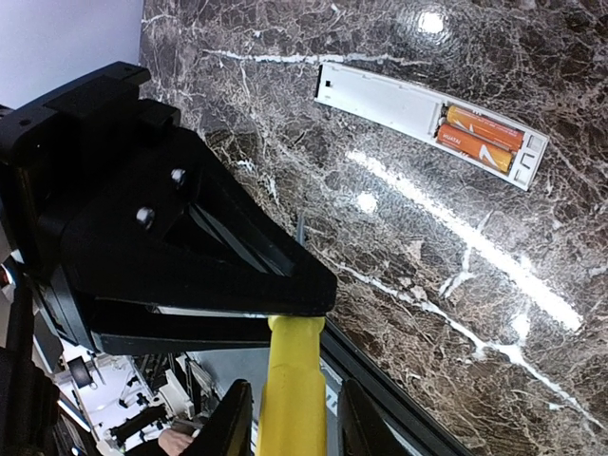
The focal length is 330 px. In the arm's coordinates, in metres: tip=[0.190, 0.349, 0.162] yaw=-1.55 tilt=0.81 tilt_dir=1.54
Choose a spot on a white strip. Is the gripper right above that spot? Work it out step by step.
White strip: pixel (528, 284)
Spot straight below the gripper: (466, 245)
Offset right in the picture: about 0.048 m
Offset up in the picture: about -0.011 m
Picture right, in the arm's axes = (cos(yaw), sin(yaw)) = (cos(-1.55), sin(-1.55)) = (0.021, -1.000)
Picture up, in the arm's axes = (-sin(yaw), cos(yaw)) = (1.000, 0.021)
Move = offset right * picture right + offset up * picture up = 0.048 * (0.021, -1.000) + (-0.011) * (1.000, 0.021) = (-0.010, -0.048) m
Target = tip + move = (0.190, 0.349) + (-0.010, -0.048) = (0.180, 0.301) m
Length of the move = sqrt((-0.010)^2 + (-0.048)^2) = 0.049 m
Lined up (within 0.02 m)? 0.049 >= 0.02, so no
